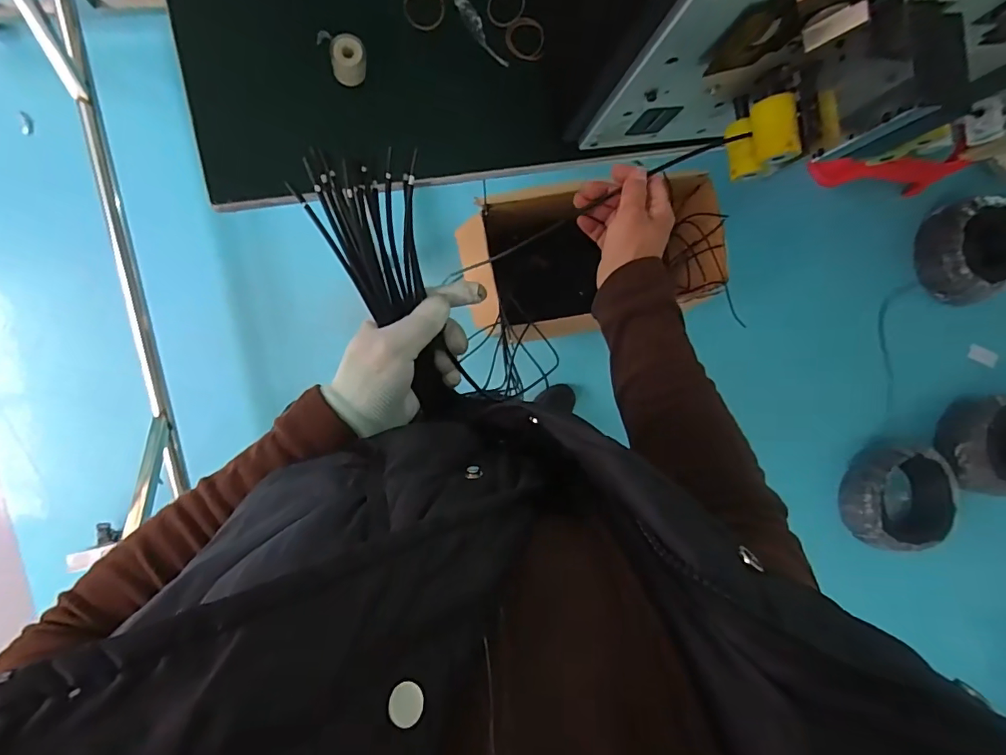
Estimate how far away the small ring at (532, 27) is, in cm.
54.2
